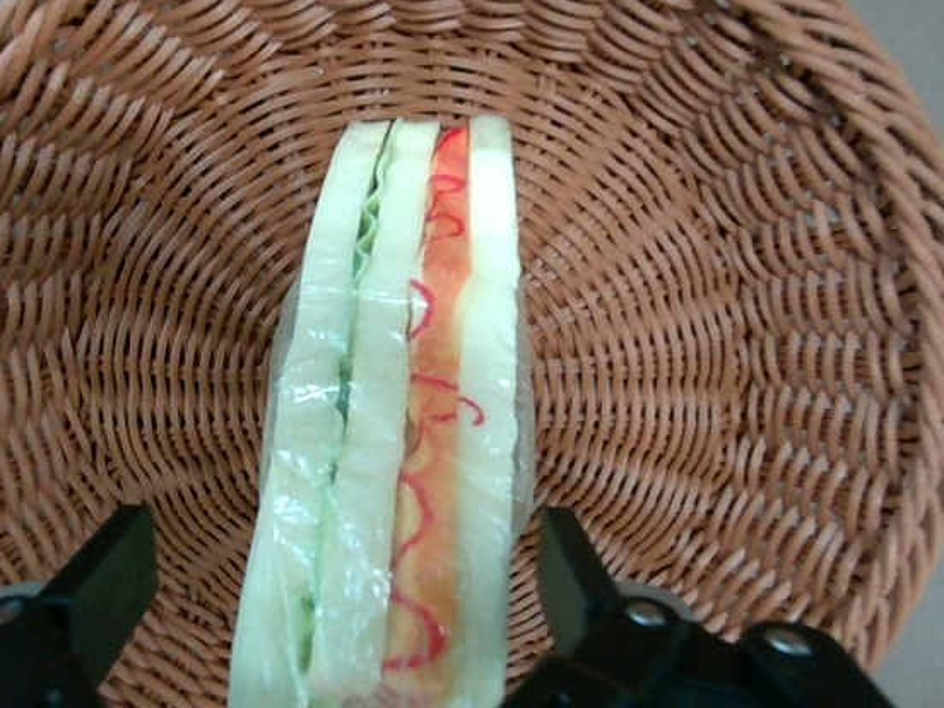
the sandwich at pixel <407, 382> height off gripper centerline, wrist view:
0.041 m up
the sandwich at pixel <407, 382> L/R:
right
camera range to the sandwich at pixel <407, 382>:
0.136 m
